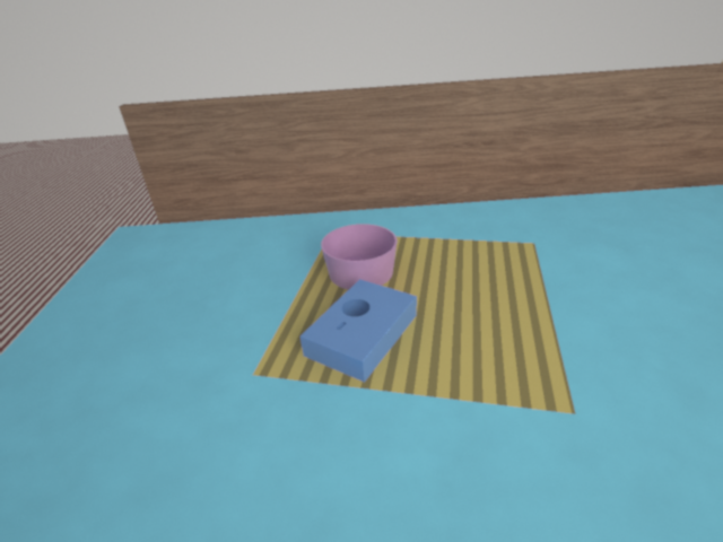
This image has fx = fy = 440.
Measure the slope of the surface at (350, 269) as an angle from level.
82 deg
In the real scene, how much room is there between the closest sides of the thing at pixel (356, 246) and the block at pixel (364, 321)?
0.5 inches
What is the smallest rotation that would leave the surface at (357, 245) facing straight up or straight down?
82 deg
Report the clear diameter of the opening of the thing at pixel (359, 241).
3.8 inches
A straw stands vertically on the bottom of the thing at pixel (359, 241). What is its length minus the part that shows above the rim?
1.8 inches
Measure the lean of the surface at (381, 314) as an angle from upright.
90 deg
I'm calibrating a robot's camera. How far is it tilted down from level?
33 deg
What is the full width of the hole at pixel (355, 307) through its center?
1.3 inches
